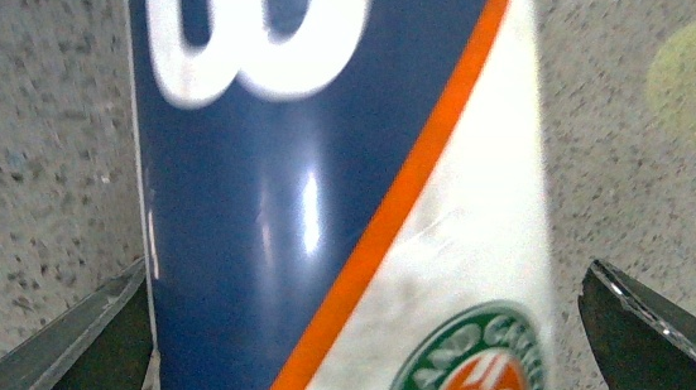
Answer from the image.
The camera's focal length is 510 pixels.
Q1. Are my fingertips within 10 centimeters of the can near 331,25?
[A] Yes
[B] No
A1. A

